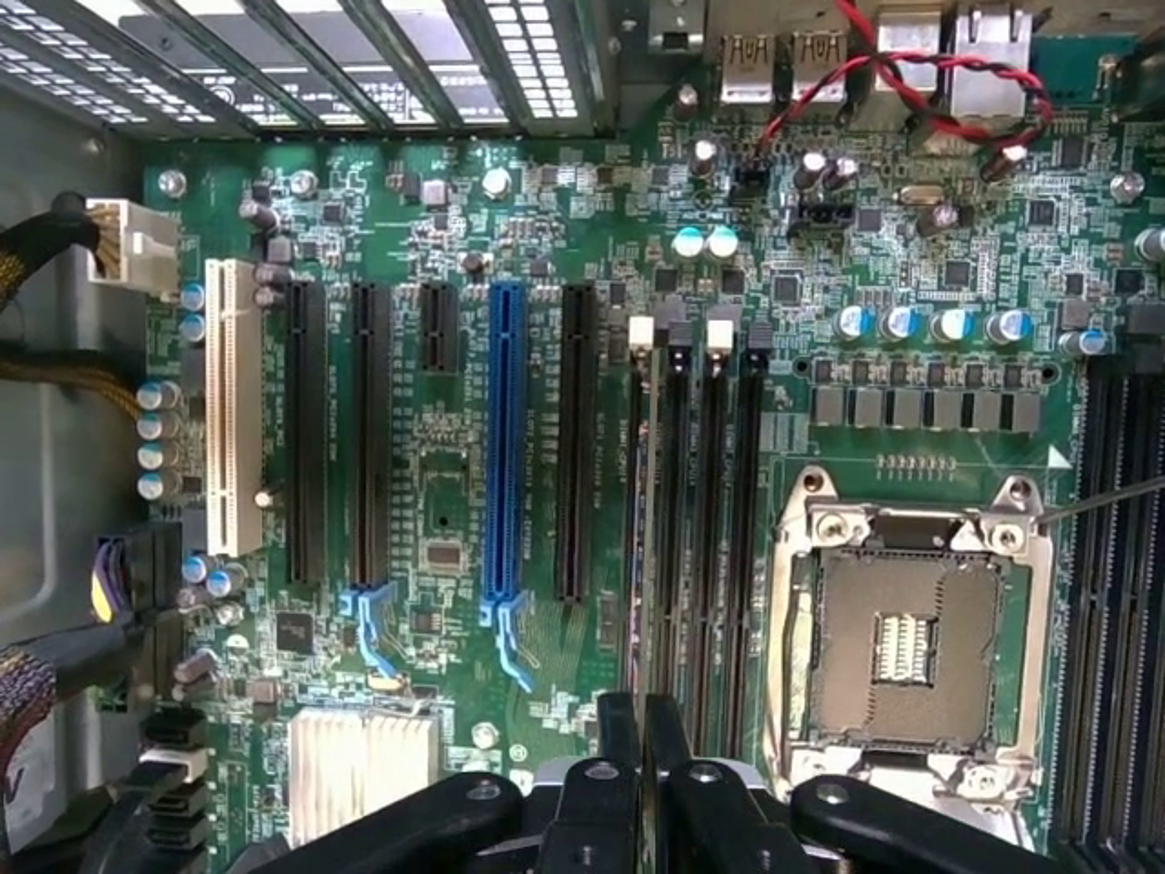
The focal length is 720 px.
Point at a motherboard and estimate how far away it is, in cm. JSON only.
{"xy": [528, 426], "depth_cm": 21.3}
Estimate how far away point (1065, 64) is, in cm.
18.2
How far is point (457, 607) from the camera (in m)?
0.219
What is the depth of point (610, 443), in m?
0.210
